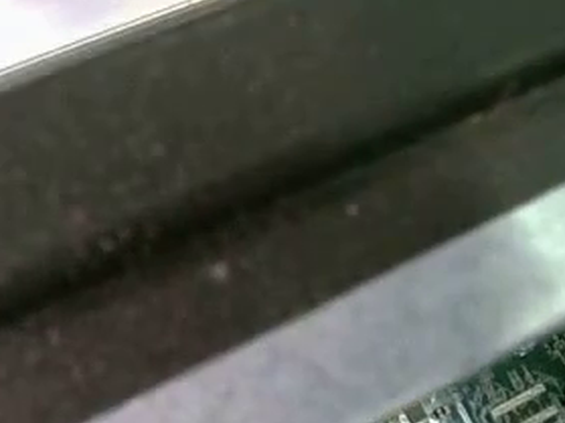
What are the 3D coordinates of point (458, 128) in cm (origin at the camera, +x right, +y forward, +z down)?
(0.8, 3.6, -0.4)

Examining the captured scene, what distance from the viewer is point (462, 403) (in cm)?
18.7

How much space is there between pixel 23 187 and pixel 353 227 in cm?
1.3

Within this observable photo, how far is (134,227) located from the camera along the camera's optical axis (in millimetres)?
31

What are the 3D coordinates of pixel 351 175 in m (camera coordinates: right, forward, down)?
(0.003, 0.034, -0.001)

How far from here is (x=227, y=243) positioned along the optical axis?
0.03 metres

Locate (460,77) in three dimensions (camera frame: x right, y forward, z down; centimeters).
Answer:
(0.8, 3.6, -0.6)

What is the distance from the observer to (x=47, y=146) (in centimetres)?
3.1

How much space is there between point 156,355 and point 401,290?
10 mm

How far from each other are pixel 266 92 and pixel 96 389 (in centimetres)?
1.4

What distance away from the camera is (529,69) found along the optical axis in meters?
0.04

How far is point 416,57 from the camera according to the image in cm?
3.5

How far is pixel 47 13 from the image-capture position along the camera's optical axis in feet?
0.72

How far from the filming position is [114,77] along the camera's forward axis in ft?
0.10

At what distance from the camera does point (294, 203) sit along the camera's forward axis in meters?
0.03
